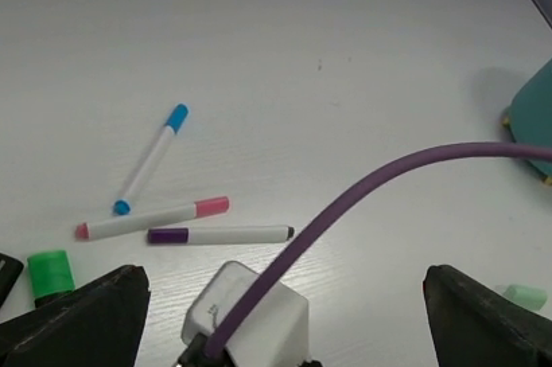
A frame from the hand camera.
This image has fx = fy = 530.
1. Would sliding the blue marker at pixel [171, 128] a little rightward in the image bring it nearer to the purple marker at pixel [261, 233]?
(A) no
(B) yes
(B)
2. If I nudge the purple marker at pixel [261, 233] away from the blue marker at pixel [171, 128], which way does it travel in the photo, left or right?
(A) left
(B) right
(B)
